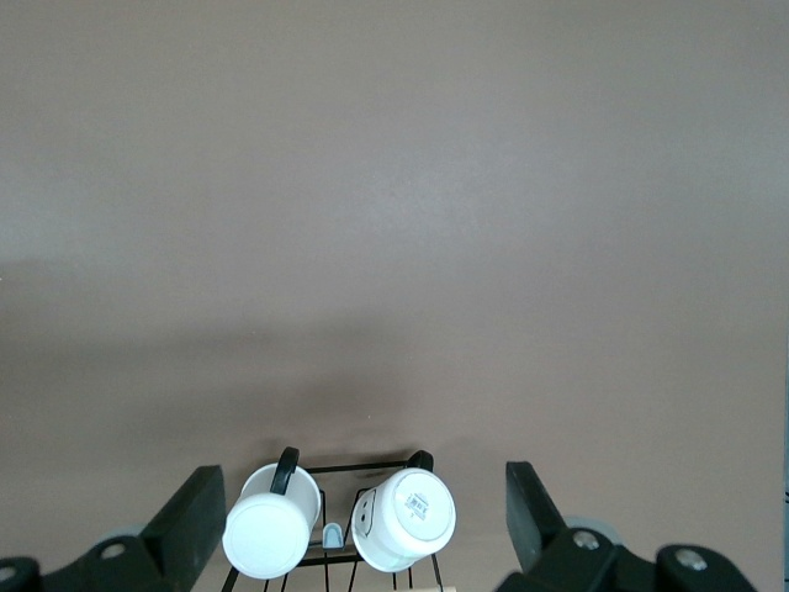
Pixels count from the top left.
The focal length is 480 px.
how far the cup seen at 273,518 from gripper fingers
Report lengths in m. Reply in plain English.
Roughly 0.357 meters.

